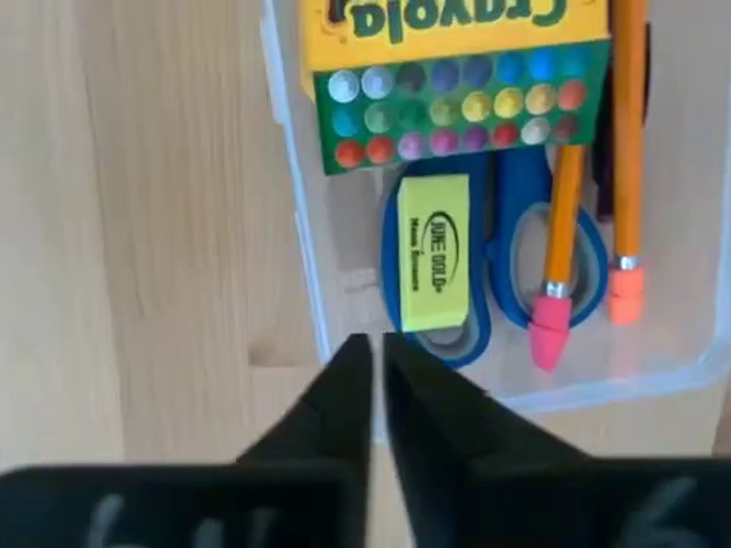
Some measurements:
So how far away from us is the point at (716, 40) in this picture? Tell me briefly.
I'd say 163 millimeters.
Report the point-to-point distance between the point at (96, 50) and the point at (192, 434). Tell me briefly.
Around 134 millimeters.
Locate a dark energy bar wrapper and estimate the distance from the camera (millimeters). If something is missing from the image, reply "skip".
skip
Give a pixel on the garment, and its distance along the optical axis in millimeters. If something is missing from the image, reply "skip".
skip
